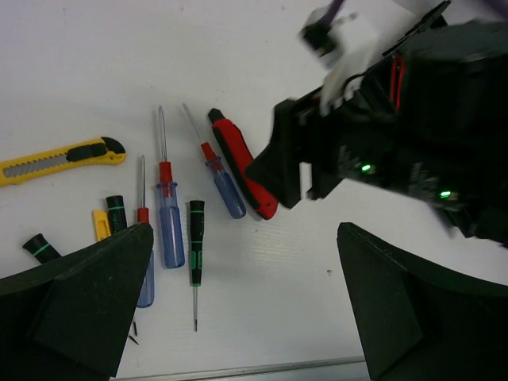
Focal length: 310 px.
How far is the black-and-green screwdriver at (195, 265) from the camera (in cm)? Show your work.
Physical size ≈ 14.6 cm
Edges: (195, 331), (197, 200)
Size in the image = √((197 − 195)² + (331 − 200)²) = 131 px
Distance = focal length × physical size ÷ size in the image = 310 × 14.6 ÷ 131 = 34.5 cm
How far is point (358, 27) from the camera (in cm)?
21.6
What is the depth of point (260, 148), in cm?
42.9
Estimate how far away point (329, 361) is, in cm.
41.6
